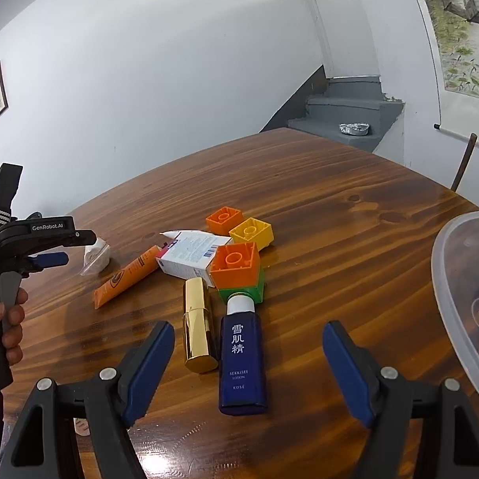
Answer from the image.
<question>Can you measure the small orange block located at x=236, y=264 to the yellow block located at x=253, y=231? (in centimeters) Round it.</question>
<answer>8</answer>
<question>Can you measure the orange tube located at x=146, y=264 to the grey staircase located at x=349, y=99? (in centimeters) Round it.</question>
<answer>172</answer>
<question>Which has the larger depth value, the grey staircase located at x=349, y=99 or the small orange block located at x=236, y=264?</question>
<answer>grey staircase</answer>
<question>Hey, how wide's the small orange block located at x=236, y=264? (in centimeters) Round it.</question>
<answer>4</answer>
